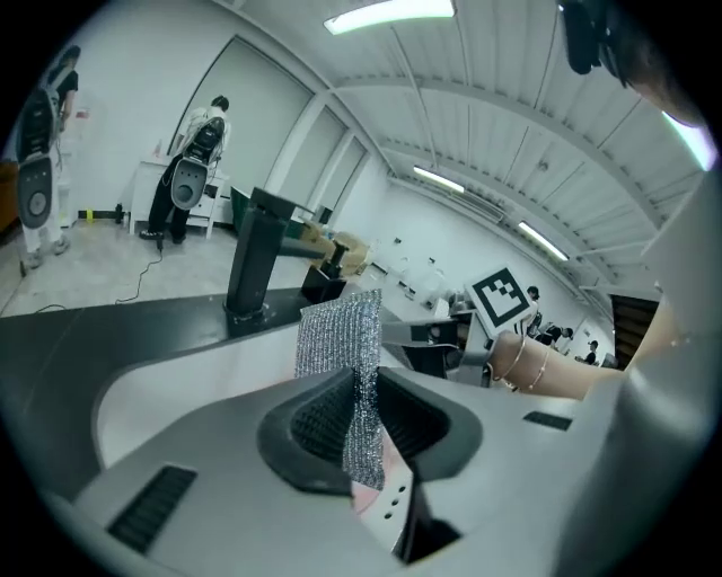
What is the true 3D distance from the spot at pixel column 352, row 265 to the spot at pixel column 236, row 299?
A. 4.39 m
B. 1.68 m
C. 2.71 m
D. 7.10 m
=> C
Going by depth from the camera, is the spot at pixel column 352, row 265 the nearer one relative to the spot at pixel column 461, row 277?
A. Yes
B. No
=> A
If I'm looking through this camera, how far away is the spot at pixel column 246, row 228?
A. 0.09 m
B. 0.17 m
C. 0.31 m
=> B
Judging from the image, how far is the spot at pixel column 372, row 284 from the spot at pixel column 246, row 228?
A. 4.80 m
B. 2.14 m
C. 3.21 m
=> C
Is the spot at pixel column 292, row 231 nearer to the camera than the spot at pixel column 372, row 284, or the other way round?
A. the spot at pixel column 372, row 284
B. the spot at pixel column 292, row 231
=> B
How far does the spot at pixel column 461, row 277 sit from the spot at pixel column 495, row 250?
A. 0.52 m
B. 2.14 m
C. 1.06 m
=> C
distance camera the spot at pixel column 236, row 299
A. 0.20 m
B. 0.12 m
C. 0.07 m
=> A
